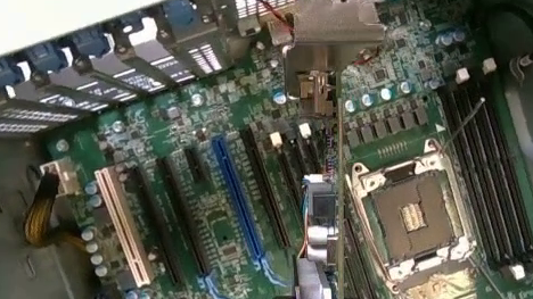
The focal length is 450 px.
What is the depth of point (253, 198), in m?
0.319
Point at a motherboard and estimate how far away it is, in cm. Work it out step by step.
Position in the image: (186, 179)
Endpoints: (97, 279), (517, 154)
Apparent span = sqrt((517 - 97)^2 + (279 - 154)^2) = 438 px
True span ≈ 31.4 cm
Depth = focal length * true span / apparent span = 450 * 31.4 / 438 = 32.3 cm
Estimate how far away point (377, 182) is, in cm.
31.6
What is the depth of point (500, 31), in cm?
29.9
